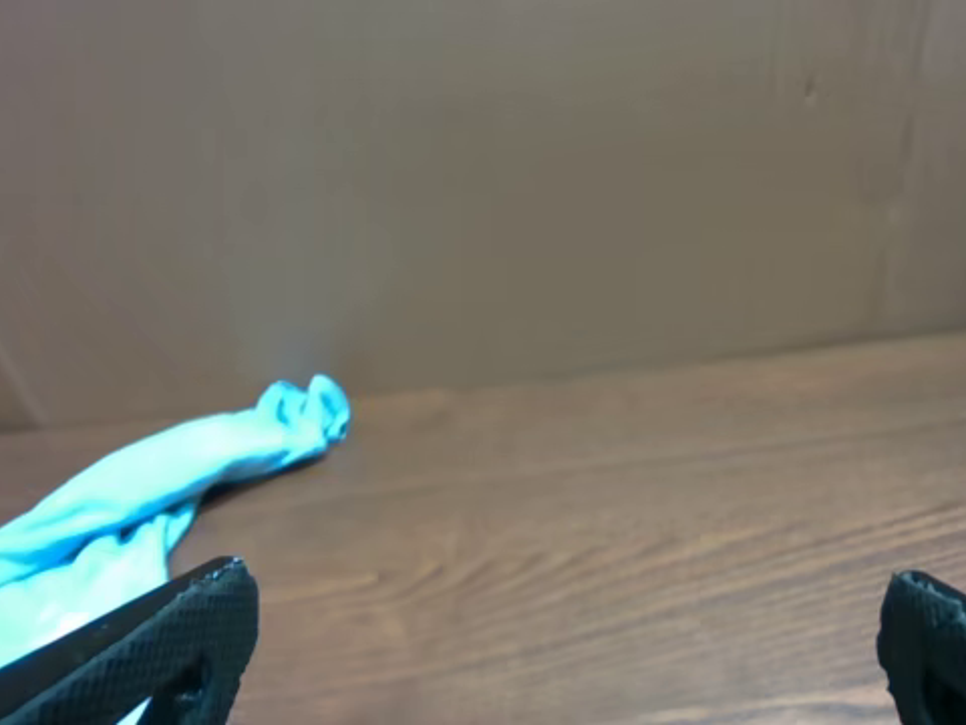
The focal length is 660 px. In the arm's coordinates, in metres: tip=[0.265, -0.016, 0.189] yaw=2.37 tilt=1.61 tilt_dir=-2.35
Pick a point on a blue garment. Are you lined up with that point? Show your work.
Blue garment: pixel (73, 556)
Spot straight below the gripper: below the image
Offset right in the image: about -0.318 m
Offset up in the image: about 0.242 m
Image right, in the arm's axes = (cos(yaw), sin(yaw)) = (cos(2.37), sin(2.37)) = (-0.717, 0.697)
Image up, in the arm's axes = (-sin(yaw), cos(yaw)) = (-0.697, -0.717)
Move = offset right * image right + offset up * image up = -0.318 * (-0.717, 0.697) + 0.242 * (-0.697, -0.717) = (0.059, -0.395) m
Goal = tip + move = (0.265, -0.016) + (0.059, -0.395) = (0.324, -0.411) m
Distance to move = sqrt(0.059^2 + (-0.395)^2) = 0.399 m
Lined up (within 0.02 m)? 0.399 >= 0.02, so no
